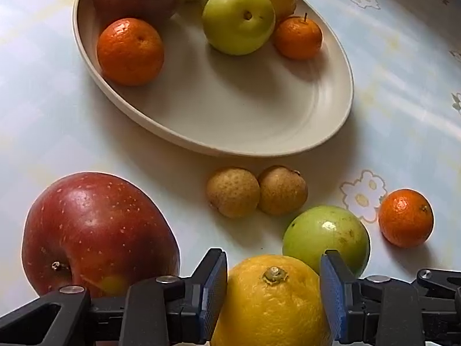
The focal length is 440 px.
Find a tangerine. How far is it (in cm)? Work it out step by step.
Position in the image: (406, 218)
Endpoints: (405, 188), (405, 248)
Apparent size = 248 - 188 = 60 px
Actual size ≈ 3.8 cm
Distance = focal length * actual size / apparent size = 440 * 3.8 / 60 = 27.9 cm
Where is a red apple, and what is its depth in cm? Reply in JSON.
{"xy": [99, 230], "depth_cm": 13.8}
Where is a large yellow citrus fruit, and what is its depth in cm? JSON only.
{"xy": [274, 323], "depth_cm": 12.5}
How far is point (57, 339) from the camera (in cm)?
7.0
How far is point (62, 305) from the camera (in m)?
0.085
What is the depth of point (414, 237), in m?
0.260
